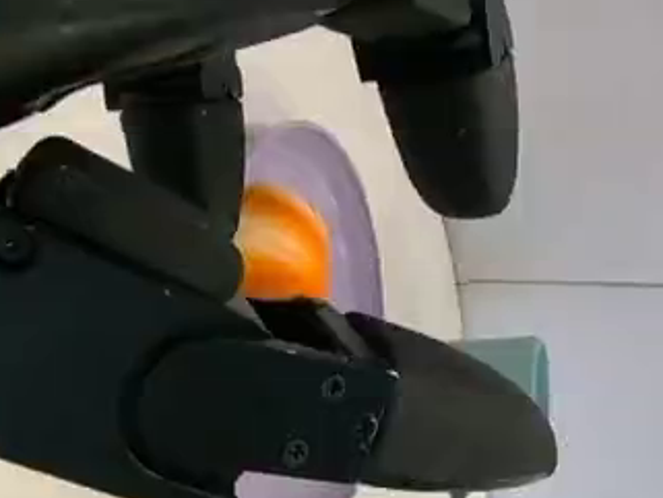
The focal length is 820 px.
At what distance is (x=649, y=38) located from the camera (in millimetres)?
574

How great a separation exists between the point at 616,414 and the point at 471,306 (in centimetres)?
16.6

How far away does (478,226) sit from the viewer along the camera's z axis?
71.4cm

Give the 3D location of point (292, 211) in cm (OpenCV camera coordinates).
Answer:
(-1.6, -1.6, 34.8)

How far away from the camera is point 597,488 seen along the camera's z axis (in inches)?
31.55

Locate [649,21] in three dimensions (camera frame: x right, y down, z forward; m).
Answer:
(0.230, -0.165, 0.568)

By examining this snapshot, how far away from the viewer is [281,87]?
0.434m

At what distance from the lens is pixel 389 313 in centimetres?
58.9

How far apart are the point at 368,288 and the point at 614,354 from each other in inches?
13.48

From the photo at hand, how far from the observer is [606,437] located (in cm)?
76.5

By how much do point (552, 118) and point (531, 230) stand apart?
0.104 metres

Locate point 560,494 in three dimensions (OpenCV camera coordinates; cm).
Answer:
(23.3, 25.0, 82.6)

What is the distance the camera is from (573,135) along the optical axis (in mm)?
633

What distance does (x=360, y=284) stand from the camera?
18.62 inches

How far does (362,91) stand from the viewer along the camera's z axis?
0.547 m
